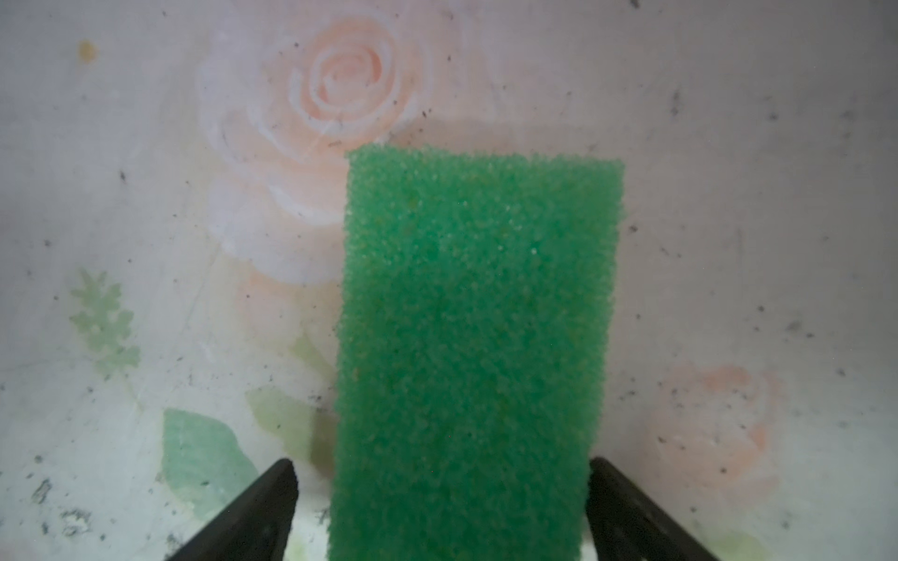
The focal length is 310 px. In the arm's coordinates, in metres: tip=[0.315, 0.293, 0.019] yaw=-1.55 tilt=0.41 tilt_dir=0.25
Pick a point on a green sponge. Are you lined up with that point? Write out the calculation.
Green sponge: pixel (481, 240)
Spot straight below the gripper: (437, 477)
Offset right in the picture ~ 0.012 m
Offset up in the picture ~ 0.065 m
Picture right, in the arm's axes = (cos(yaw), sin(yaw)) = (cos(-1.55), sin(-1.55)) = (0.021, -1.000)
Picture up, in the arm's axes = (-sin(yaw), cos(yaw)) = (1.000, 0.021)
Move = offset right * picture right + offset up * picture up = 0.012 * (0.021, -1.000) + 0.065 * (1.000, 0.021) = (0.065, -0.011) m
Goal = tip + move = (0.315, 0.293) + (0.065, -0.011) = (0.380, 0.282) m
Distance to move = sqrt(0.065**2 + (-0.011)**2) = 0.066 m
Lined up (within 0.02 m)? 0.066 >= 0.02, so no
